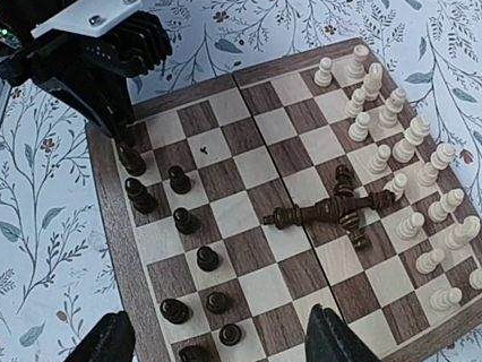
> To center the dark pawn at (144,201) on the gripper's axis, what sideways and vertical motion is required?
left 51 mm and down 79 mm
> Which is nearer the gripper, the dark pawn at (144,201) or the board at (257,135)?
dark pawn
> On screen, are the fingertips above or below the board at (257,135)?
below
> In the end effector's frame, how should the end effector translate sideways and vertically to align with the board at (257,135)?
right 37 mm and down 51 mm
